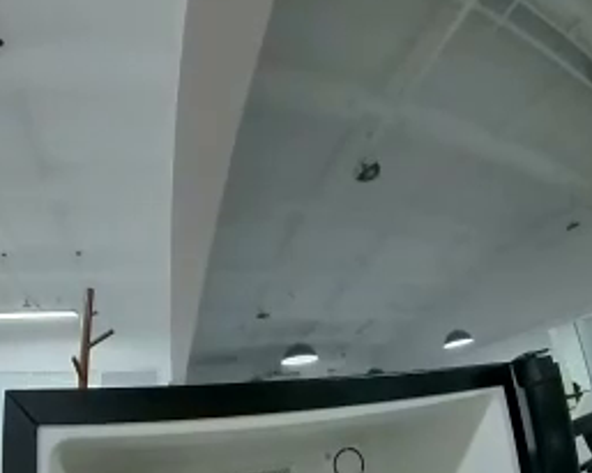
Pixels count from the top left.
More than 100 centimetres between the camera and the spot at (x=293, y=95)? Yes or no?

yes

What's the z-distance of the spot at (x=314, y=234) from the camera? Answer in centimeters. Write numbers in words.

three hundred eighty-five centimetres

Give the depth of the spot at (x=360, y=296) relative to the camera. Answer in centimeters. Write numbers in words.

five hundred seventeen centimetres

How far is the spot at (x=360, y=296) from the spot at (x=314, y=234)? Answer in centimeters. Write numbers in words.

one hundred seventy-eight centimetres

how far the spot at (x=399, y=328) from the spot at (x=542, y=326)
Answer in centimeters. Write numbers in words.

two hundred sixty-four centimetres

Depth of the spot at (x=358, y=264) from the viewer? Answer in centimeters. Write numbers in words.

four hundred forty-three centimetres

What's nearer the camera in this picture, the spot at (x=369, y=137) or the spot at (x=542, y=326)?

the spot at (x=369, y=137)

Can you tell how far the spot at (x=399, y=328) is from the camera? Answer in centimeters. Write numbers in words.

six hundred nineteen centimetres

